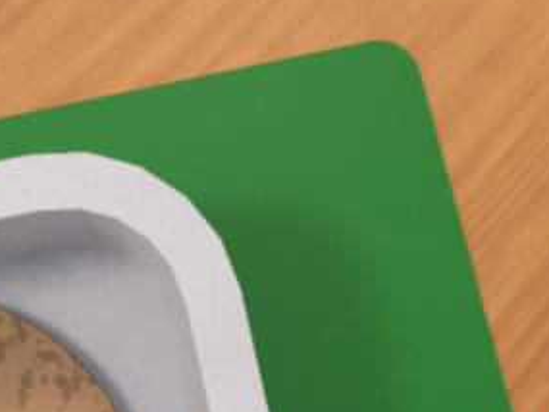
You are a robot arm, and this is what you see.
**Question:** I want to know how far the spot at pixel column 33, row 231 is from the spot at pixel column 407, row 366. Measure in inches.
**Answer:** 3.1 inches

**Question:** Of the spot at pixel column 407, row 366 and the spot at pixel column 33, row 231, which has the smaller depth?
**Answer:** The spot at pixel column 33, row 231

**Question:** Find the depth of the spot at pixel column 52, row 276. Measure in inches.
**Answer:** 5.2 inches

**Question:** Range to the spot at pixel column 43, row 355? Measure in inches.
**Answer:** 5.0 inches

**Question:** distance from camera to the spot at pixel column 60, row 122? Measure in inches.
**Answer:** 5.6 inches

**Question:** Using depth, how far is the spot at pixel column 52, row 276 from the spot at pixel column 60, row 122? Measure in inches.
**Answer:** 1.2 inches

